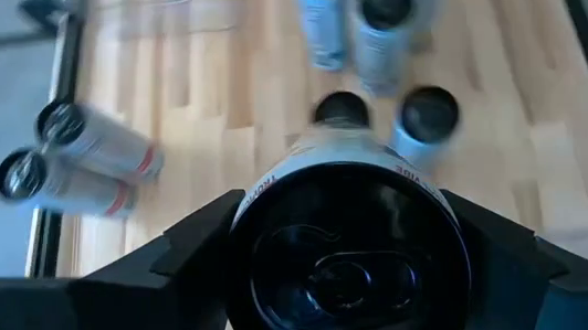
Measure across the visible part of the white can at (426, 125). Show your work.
True size ≈ 4.9 cm
Opposite edges: (399, 109), (449, 139)
Size in the image = √((449 - 399)² + (139 - 109)²) = 58 px
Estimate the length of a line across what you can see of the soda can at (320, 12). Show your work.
True size ≈ 4.5 cm
Opposite edges: (300, 14), (342, 11)
Size in the image = √((342 - 300)² + (14 - 11)²) = 42 px
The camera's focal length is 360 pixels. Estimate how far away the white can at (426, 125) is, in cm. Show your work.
Distance from the camera = focal length · true size / size in the image = 360 · 4.9 / 58 = 30.4 cm
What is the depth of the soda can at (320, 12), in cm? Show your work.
Distance from the camera = focal length · true size / size in the image = 360 · 4.5 / 42 = 38.6 cm
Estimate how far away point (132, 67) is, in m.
0.548
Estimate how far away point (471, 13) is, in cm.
50.2
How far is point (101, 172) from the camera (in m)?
0.412
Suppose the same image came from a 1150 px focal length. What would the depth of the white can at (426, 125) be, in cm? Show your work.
Distance from the camera = focal length · true size / size in the image = 1150 · 4.9 / 58 = 97.2 cm
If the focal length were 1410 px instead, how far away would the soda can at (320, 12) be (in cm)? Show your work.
Distance from the camera = focal length · true size / size in the image = 1410 · 4.5 / 42 = 151.1 cm
